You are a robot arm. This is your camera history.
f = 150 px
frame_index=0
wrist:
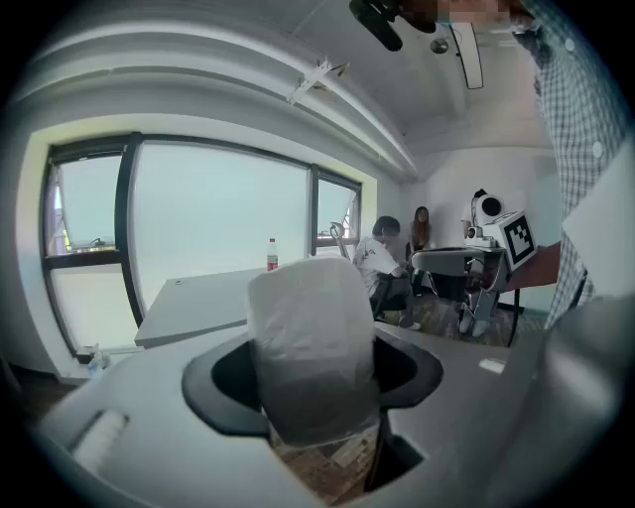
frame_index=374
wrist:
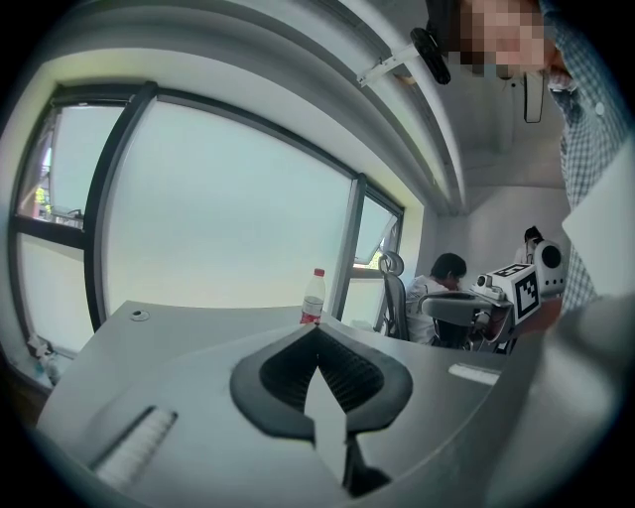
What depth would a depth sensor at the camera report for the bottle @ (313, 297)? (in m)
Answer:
0.43
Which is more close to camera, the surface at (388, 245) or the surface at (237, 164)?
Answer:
surface at (237, 164)
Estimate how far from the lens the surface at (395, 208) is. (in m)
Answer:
1.67
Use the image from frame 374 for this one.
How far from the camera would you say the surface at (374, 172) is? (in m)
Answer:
1.14
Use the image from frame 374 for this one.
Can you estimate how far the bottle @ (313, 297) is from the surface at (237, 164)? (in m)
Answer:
0.84
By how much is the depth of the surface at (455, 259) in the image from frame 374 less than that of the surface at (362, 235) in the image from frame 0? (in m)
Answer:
1.42
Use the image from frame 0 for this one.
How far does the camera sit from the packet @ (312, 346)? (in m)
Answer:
0.07
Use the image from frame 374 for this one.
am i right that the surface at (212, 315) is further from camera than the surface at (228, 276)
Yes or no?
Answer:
No.
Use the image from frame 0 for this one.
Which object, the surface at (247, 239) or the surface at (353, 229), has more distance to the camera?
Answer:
surface at (353, 229)
